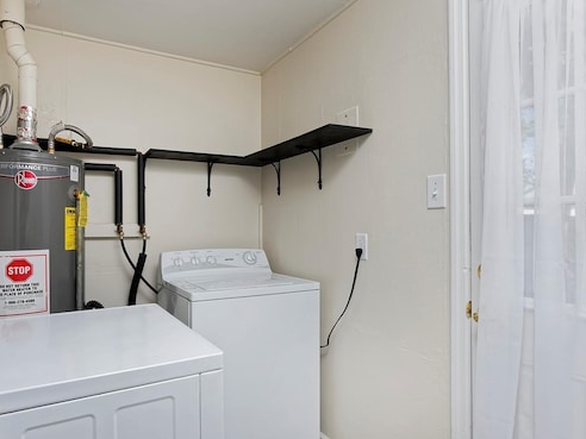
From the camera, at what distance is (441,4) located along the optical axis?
148 cm

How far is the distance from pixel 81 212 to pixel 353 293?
1.36m

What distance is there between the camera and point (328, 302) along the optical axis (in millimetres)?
2029

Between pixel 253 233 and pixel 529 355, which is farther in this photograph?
pixel 253 233

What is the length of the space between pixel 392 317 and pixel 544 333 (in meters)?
0.62

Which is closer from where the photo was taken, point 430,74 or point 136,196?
point 430,74

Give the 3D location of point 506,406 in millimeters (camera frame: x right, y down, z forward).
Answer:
(669, 590, 1205)

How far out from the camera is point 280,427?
1826mm

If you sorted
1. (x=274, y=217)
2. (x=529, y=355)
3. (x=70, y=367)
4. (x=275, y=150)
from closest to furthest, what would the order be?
1. (x=70, y=367)
2. (x=529, y=355)
3. (x=275, y=150)
4. (x=274, y=217)

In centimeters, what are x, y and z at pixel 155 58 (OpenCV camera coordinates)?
(-89, -103, 234)

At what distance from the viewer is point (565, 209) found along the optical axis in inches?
43.3

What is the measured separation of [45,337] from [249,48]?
6.50ft

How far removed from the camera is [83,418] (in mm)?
798

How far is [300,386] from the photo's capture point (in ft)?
6.20

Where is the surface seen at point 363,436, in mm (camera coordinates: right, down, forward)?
(337, 1044, 1787)

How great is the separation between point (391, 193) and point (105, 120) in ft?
5.59

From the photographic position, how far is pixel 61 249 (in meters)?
1.57

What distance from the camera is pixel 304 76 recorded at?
2273 millimetres

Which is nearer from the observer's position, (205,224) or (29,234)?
(29,234)

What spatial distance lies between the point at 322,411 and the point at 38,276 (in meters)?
1.60

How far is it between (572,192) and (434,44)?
30.3 inches

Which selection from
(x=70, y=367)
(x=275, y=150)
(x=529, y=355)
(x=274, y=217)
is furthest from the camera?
(x=274, y=217)

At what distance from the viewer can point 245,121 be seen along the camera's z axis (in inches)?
106
